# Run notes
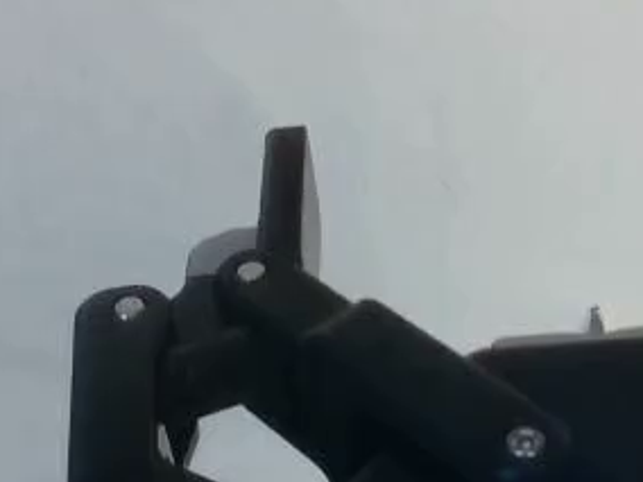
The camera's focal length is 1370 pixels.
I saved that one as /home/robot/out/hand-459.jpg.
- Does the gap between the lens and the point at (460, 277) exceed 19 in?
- yes
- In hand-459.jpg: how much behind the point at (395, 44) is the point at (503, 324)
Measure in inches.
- The point at (503, 324) sits 3.9 in further back.
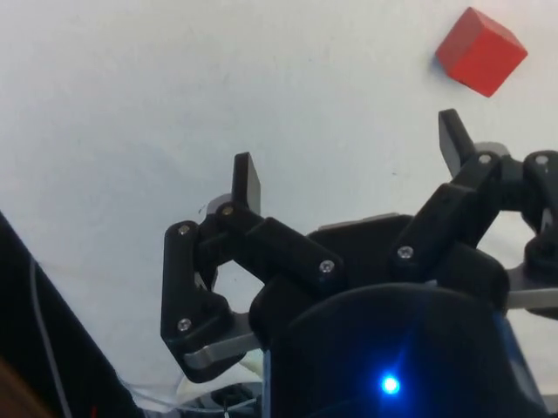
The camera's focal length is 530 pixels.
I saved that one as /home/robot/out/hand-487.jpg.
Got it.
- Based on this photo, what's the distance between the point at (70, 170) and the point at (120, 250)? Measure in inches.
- I get 5.0 in.
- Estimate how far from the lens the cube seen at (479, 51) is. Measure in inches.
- It's roughly 17.3 in from the lens.
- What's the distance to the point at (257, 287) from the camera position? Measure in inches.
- 27.8 in from the camera.
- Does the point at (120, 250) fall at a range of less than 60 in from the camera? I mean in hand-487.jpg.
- yes
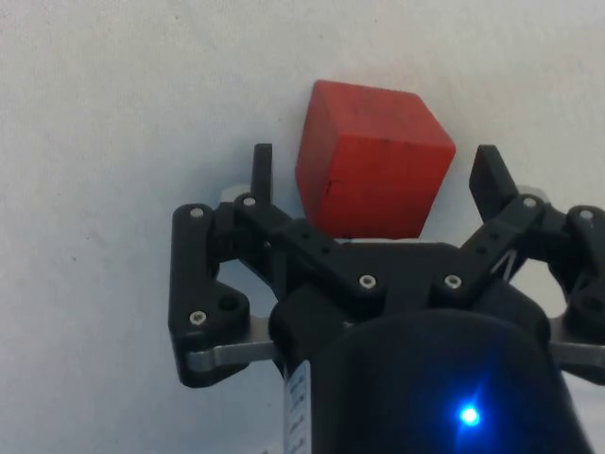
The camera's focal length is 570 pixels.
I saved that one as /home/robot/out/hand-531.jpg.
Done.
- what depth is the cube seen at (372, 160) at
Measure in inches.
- About 8.4 in.
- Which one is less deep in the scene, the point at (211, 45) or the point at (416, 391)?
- The point at (416, 391) is in front.
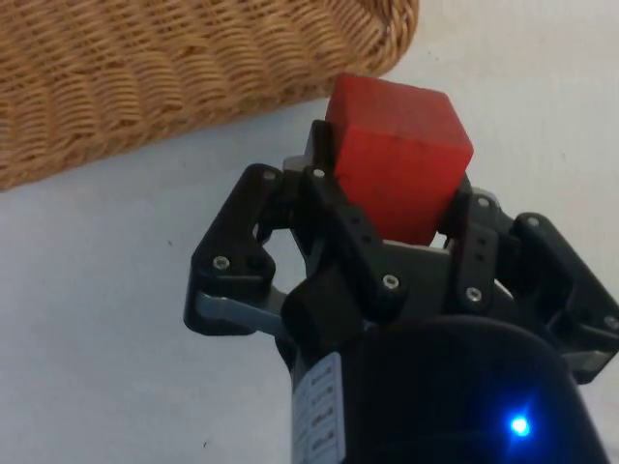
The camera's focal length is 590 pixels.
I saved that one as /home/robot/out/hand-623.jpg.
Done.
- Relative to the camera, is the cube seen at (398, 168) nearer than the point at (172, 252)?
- yes
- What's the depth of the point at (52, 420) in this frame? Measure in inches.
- Depth: 21.3 in.
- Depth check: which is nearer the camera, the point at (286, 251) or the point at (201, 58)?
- Looks like the point at (201, 58).
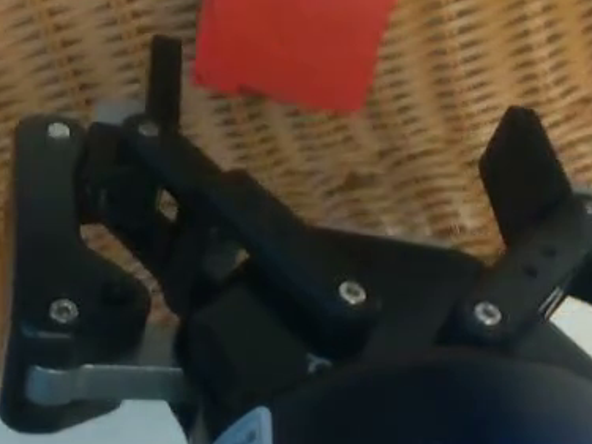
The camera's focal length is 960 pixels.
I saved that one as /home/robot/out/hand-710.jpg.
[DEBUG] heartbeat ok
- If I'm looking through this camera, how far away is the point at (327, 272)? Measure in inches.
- It's 5.7 in away.
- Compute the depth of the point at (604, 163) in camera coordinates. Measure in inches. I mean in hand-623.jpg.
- 17.5 in.
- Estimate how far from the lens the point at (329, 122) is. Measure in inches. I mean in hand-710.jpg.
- Roughly 12.9 in.
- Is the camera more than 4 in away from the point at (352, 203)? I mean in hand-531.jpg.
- yes
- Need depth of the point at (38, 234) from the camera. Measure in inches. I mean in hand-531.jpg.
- Close to 10.6 in.
